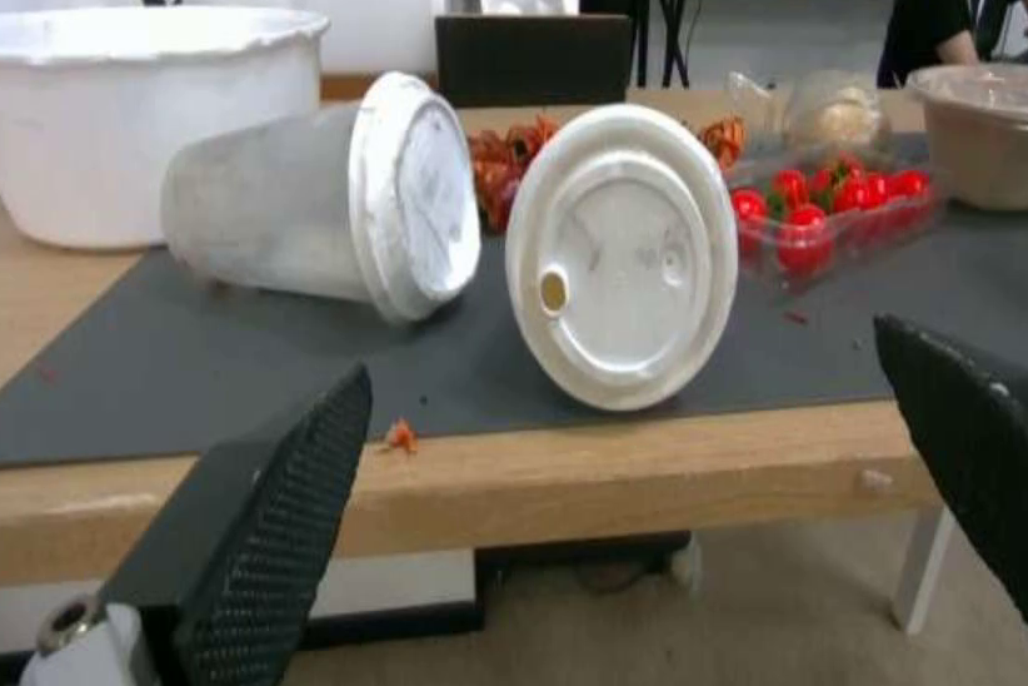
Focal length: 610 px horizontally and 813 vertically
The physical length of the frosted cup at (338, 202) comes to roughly 6 inches.
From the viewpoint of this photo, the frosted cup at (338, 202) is 10 inches away.
